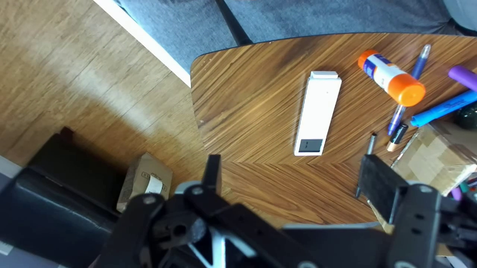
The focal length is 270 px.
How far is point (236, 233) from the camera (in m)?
0.084
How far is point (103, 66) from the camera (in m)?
1.313
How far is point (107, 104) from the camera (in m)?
1.425
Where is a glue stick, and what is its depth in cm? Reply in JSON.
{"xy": [403, 88], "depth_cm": 27.8}
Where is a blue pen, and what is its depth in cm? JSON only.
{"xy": [421, 60], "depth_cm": 36.0}
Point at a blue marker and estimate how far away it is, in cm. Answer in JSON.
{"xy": [464, 99], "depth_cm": 38.6}
